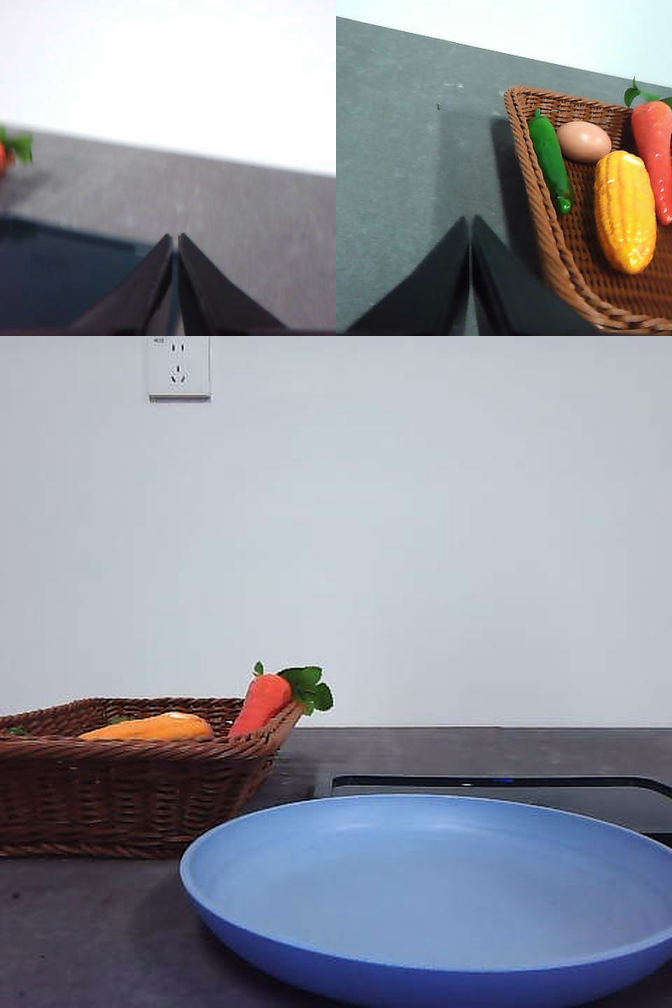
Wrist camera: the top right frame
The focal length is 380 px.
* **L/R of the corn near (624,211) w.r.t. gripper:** Right.
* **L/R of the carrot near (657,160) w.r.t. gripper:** Right.
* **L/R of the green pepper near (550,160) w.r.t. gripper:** Right.
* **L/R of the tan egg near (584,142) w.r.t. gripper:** Right.
